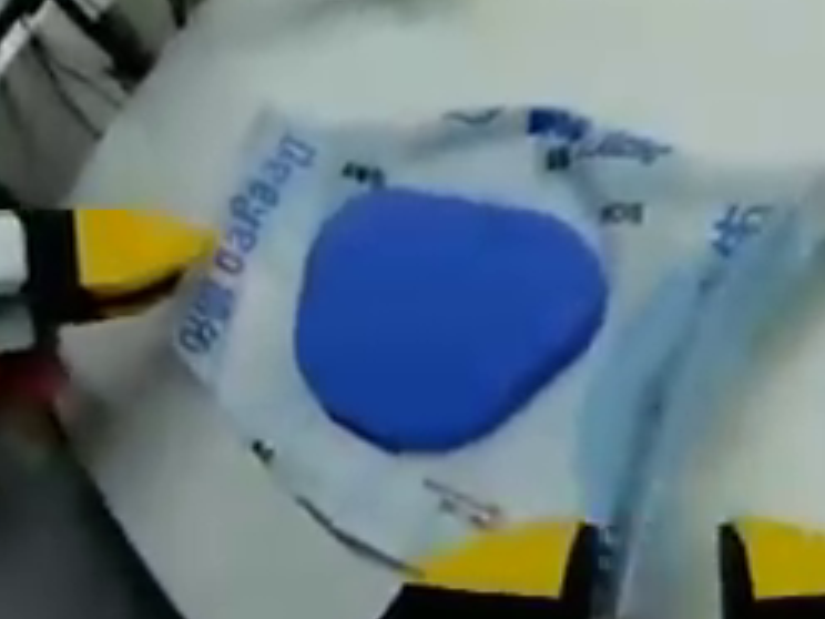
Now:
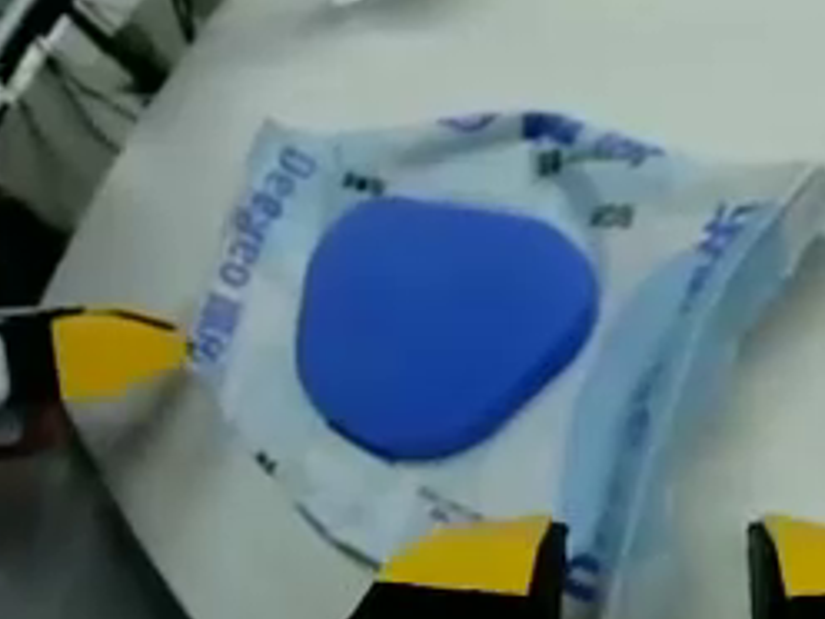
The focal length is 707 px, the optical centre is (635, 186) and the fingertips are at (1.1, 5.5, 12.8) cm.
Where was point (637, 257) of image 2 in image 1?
[647, 254]
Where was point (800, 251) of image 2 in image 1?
[809, 251]
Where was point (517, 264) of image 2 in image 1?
[523, 258]
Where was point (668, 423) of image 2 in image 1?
[680, 418]
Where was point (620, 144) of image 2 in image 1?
[629, 142]
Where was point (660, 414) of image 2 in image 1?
[672, 410]
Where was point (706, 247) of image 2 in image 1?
[717, 246]
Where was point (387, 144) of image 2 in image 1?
[390, 134]
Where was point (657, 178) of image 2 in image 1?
[667, 176]
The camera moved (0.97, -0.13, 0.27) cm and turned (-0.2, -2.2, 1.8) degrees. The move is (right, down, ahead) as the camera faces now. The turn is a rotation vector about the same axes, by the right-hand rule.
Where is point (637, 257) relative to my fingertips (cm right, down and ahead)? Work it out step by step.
In image 1: (647, 254)
Lens distortion: small
Corrected for the turn = (647, 254) rotated by (0.2, 2.2, -1.8) degrees = (676, 251)
Disparity in x = 676 − 637 = 39 px
Pixels from centre = 676 − 635 = 41 px
Depth = (focal length × move right − pixels from centre × move ahead) / disparity = (707 × 0.97 − 41 × 0.27) / 39 = (685.79 − 11.07) / 39 = 674.72 / 39 = 17.3 cm
Right of the camera = (x − centre x) × depth / focal length = (637 − 635) × 17.3 / 707 = 0.0 cm
Down from the camera = (y − centre y) × depth / focal length = (257 − 186) × 17.3 / 707 = 1.7 cm
Offset = (right, down, depth) − fingertips = (0.0, 1.7, 17.3) − (1.1, 5.5, 12.8) = (-1.1, -3.8, 4.5) cm
Would closing now pinch that exact spot? no
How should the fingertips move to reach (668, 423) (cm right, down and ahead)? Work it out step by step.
In image 1: (680, 418)
Lens distortion: small
Corrected for the turn = (680, 418) rotated by (0.2, 2.2, -1.8) degrees = (715, 414)
Disparity in x = 715 − 668 = 47 px
Pixels from centre = 715 − 635 = 80 px
Depth = (focal length × move right − pixels from centre × move ahead) / disparity = (707 × 0.97 − 80 × 0.27) / 47 = (685.79 − 21.6) / 47 = 664.19 / 47 = 14.1 cm
Right of the camera ≈ 0.7 cm
Down from the camera ≈ 4.9 cm
Offset = (right, down, depth) − fingertips = (0.7, 4.9, 14.1) − (1.1, 5.5, 12.8) = (-0.4, -0.6, 1.3) cm
Would closing now pinch that exact spot? maybe
